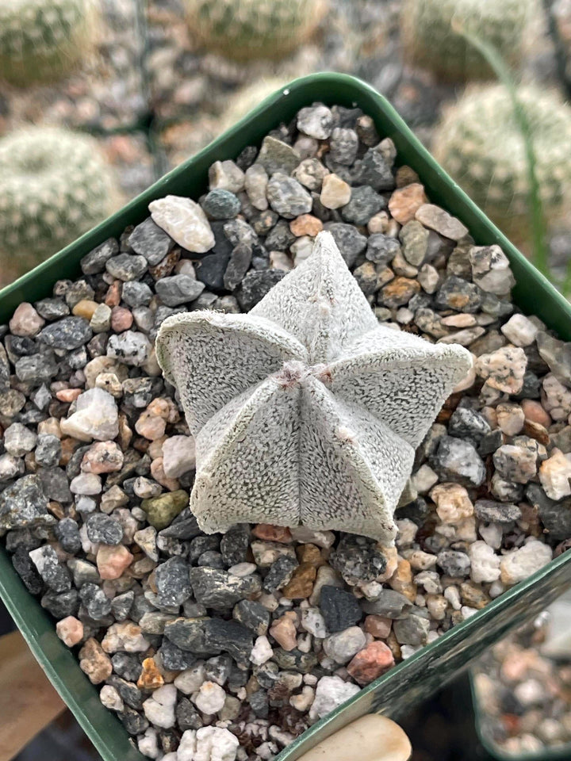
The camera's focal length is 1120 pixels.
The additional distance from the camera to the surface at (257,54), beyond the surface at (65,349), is 1.9 inches.
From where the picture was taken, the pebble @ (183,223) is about 7.7 inches away.
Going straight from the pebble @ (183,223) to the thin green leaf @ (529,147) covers 2.4 inches.
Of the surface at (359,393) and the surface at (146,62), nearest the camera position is the surface at (359,393).
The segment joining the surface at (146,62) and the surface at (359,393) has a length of 5.0 inches.
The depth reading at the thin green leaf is 7.4 inches.
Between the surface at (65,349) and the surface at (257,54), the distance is 3.5 inches.
